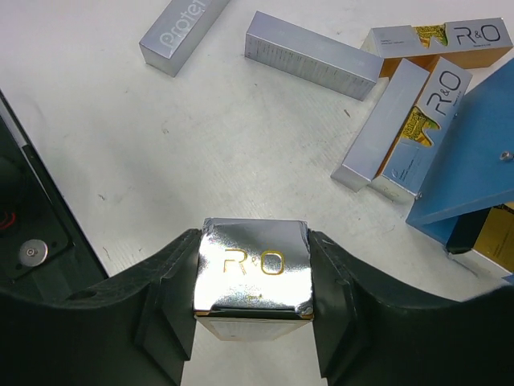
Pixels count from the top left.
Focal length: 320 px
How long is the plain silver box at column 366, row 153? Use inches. ~6.8 in.
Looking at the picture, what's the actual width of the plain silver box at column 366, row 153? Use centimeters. ~3.7 cm.
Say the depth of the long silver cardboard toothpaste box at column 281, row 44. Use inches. ~14.9 in.
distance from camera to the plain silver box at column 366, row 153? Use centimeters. ~34.9 cm.
